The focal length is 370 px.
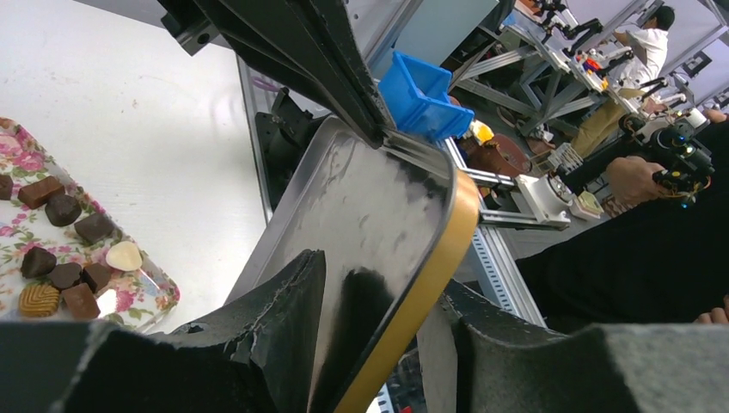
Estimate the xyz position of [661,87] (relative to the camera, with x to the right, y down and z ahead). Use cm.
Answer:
(279.3, -117.2, 351.4)

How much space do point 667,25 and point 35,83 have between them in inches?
177.15

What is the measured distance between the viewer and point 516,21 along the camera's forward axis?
122.79 inches

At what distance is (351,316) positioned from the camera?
0.119 meters

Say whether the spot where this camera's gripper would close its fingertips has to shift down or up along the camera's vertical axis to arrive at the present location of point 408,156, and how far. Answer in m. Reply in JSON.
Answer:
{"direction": "up", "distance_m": 0.037}

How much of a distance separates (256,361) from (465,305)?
0.159 feet

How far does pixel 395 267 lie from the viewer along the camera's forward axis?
0.354 ft

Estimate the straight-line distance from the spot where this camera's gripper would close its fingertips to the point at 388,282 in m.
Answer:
0.043

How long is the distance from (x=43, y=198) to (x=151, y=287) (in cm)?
14.5

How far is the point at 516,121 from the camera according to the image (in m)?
4.087

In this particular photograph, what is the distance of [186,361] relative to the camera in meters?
0.044

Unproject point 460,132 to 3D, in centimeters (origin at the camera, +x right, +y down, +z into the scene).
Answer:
(24.9, -21.1, 101.8)

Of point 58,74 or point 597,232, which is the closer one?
point 58,74

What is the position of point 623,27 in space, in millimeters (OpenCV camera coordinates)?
(2438, -1742, 3524)

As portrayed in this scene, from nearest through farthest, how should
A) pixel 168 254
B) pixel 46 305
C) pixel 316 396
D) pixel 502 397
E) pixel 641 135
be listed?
pixel 502 397, pixel 316 396, pixel 46 305, pixel 168 254, pixel 641 135

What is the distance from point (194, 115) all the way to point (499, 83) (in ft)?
12.449

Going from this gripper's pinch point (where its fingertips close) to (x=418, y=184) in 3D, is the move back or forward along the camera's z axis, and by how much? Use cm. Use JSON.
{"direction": "back", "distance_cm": 3.1}

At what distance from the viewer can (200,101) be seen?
605 mm

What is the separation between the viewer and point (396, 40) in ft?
3.081

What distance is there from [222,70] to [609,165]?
2.784 ft

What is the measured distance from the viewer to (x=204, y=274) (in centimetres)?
45.4

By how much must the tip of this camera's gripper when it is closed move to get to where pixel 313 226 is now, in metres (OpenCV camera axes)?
(-0.025, -0.011, 0.026)

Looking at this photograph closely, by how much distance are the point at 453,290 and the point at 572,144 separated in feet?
15.431

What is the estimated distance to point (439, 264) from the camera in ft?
0.294

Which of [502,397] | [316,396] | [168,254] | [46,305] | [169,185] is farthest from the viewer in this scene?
[169,185]

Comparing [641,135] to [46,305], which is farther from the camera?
[641,135]

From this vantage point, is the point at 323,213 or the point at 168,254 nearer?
the point at 323,213
